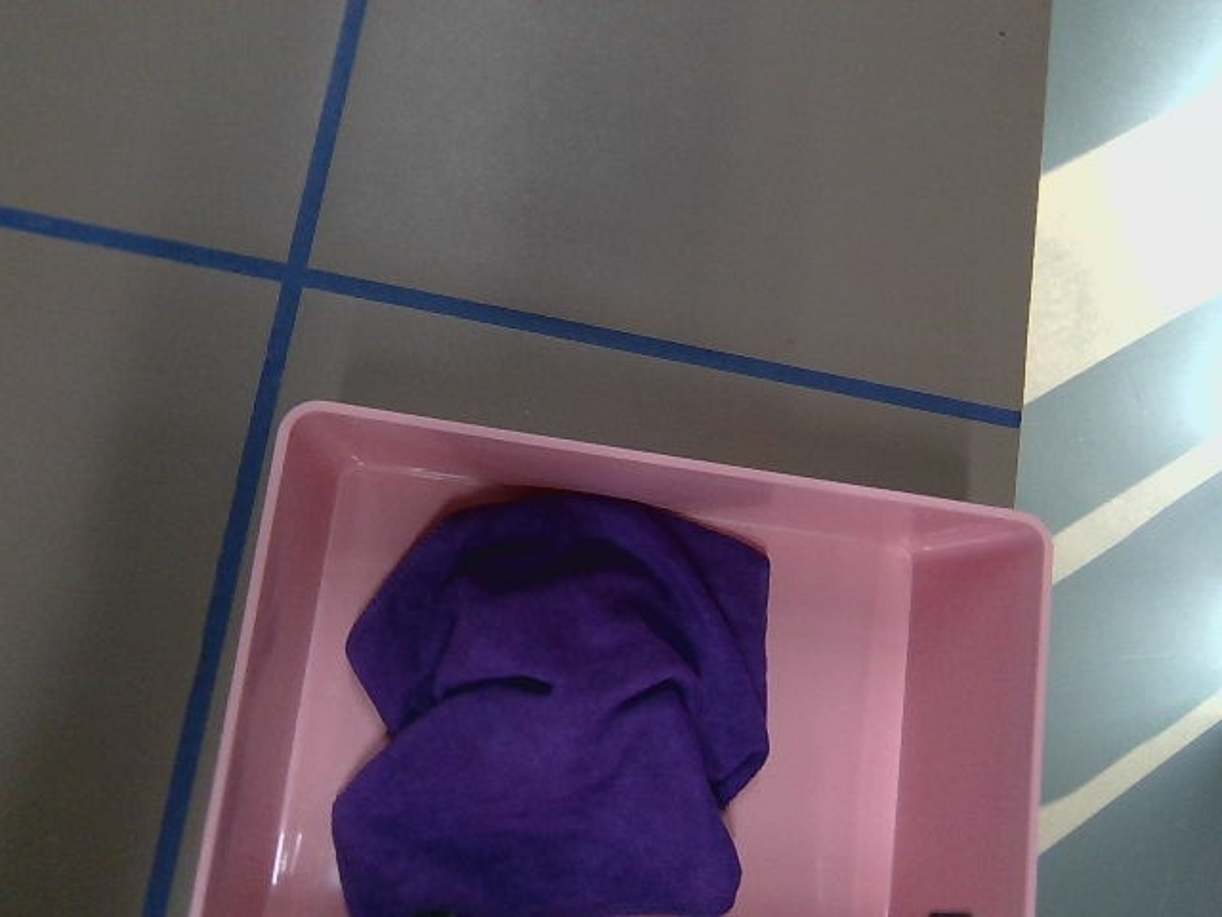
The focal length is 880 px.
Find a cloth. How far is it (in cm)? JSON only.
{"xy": [558, 658], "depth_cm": 37.7}
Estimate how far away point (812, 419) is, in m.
0.477
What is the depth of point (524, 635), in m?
0.381
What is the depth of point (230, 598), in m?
0.415
